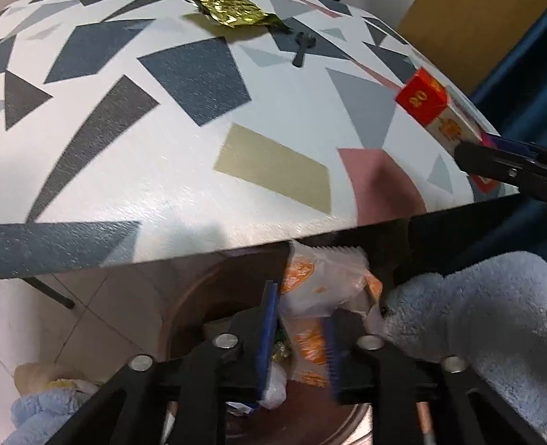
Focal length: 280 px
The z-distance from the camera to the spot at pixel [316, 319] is 11.0 cm.
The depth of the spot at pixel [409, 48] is 47.9 cm.
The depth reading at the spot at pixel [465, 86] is 59.4 cm.
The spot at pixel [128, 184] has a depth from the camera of 16.1 cm.
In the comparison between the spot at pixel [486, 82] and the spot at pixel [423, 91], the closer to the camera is the spot at pixel [423, 91].
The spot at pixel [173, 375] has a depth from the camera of 7.1 cm.
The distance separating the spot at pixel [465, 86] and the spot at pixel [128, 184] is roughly 85.3 cm.
